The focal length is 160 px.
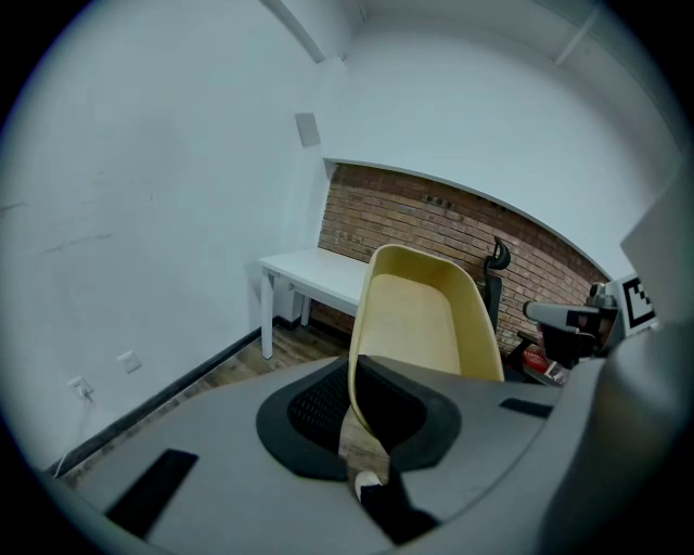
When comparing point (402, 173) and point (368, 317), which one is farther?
point (402, 173)

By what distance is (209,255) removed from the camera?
0.662 metres

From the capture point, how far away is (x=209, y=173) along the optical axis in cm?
50.8

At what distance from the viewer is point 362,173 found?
1.052 meters

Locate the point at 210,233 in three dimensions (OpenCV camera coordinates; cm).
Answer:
(-65.4, -20.7, 63.2)

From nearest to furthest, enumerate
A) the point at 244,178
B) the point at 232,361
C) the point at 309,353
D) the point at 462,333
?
the point at 462,333, the point at 244,178, the point at 232,361, the point at 309,353

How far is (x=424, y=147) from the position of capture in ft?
2.517

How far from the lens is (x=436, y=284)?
0.596 ft

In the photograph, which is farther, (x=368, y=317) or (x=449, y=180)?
(x=449, y=180)

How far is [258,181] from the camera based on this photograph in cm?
76.1

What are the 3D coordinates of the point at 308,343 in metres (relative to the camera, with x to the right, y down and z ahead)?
(-0.336, 0.559, 1.305)

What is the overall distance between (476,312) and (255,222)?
1.043 meters

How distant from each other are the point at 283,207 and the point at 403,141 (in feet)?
2.865

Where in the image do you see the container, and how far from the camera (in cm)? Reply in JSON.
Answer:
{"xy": [420, 318], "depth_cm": 16.0}

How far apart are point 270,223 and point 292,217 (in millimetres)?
171

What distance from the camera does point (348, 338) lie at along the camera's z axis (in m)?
1.405

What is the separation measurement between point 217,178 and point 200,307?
0.645 m

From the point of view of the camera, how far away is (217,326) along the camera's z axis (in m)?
0.811
